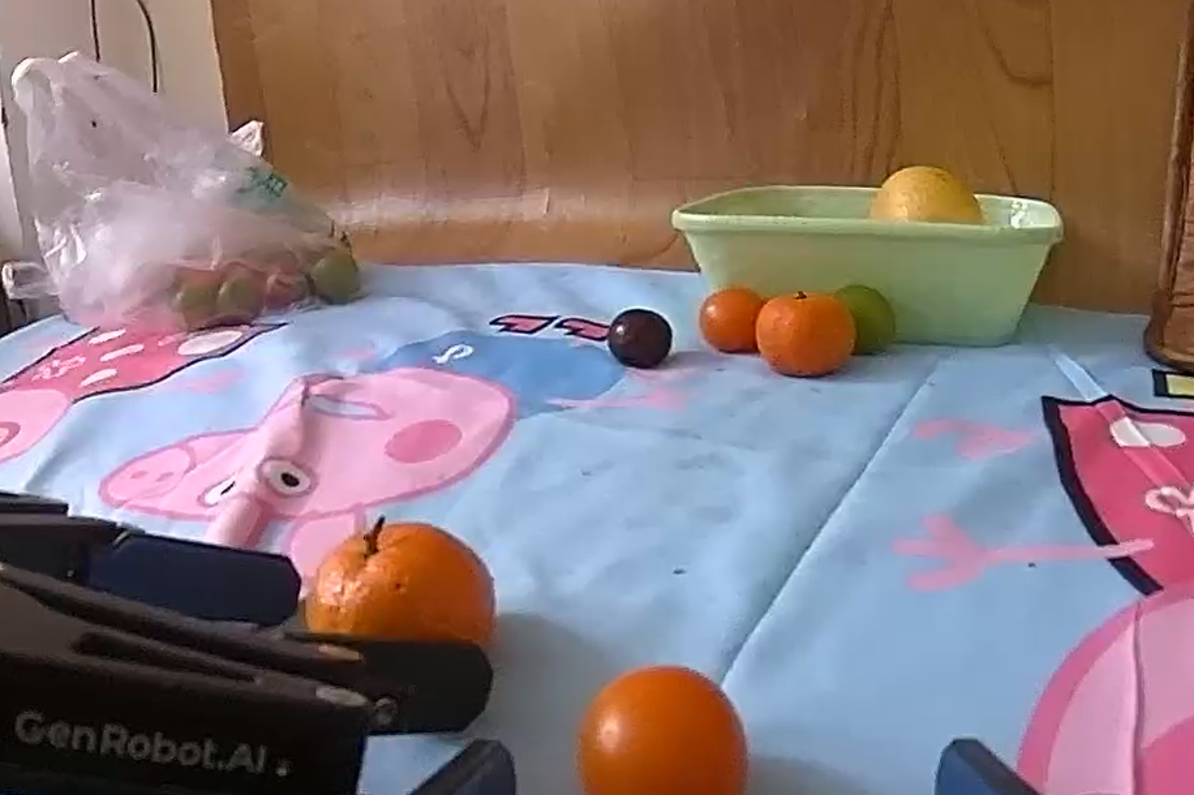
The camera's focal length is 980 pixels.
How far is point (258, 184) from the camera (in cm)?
53.3
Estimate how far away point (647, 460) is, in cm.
29.5
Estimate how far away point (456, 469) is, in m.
0.299
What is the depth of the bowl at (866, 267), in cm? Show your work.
Actual span ≈ 14.7 cm
Opposite edges: (691, 251), (1039, 274)
Span in the image = √((1039 - 691)² + (274 - 251)²) = 349 px
Distance = focal length · actual span / span in the image = 980 · 14.7 / 349 = 41.3 cm
